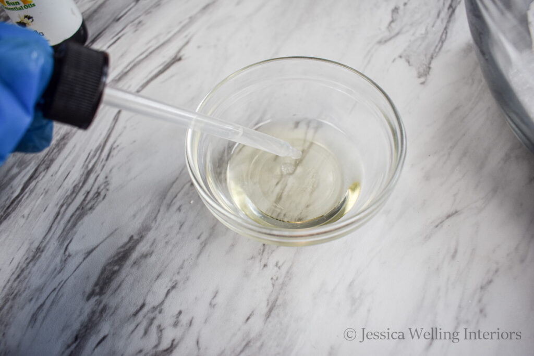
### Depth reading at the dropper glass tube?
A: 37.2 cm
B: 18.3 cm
B

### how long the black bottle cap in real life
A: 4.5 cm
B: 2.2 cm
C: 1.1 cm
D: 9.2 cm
B

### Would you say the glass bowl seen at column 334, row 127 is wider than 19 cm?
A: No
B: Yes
A

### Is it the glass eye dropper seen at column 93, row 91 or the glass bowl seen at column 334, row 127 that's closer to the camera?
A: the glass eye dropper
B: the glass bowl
A

